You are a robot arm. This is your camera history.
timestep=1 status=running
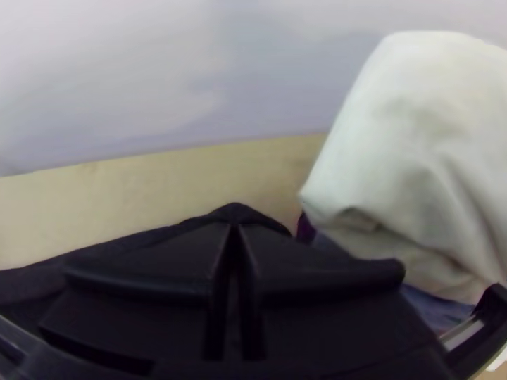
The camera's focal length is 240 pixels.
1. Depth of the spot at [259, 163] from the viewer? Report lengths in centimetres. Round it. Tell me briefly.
Looks like 28 cm.
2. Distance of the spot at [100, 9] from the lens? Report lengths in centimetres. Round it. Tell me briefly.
Estimated at 17 cm.
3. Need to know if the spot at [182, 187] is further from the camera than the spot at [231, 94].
No
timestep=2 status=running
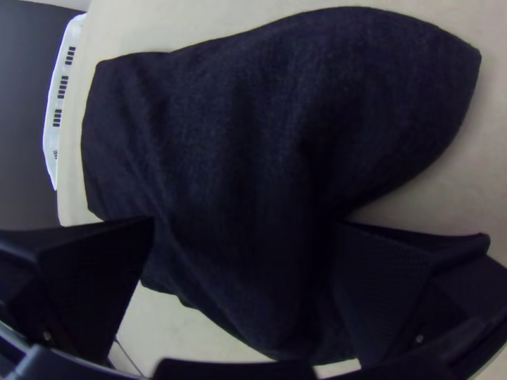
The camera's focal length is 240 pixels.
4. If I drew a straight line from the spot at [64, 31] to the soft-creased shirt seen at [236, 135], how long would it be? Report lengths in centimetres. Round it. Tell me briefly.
156 cm or so.
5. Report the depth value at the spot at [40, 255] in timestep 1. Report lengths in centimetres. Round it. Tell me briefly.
Roughly 25 cm.
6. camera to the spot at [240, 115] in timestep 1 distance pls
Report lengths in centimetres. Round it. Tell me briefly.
Around 36 cm.
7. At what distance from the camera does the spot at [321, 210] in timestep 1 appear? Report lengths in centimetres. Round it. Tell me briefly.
The spot at [321, 210] in timestep 1 sits about 8 cm away.
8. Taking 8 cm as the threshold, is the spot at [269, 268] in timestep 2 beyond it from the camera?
Yes
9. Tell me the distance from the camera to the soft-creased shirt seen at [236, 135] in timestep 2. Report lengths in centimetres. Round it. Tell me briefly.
It's roughly 11 cm from the lens.
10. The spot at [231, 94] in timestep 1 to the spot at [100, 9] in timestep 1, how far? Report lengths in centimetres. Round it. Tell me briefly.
~21 cm
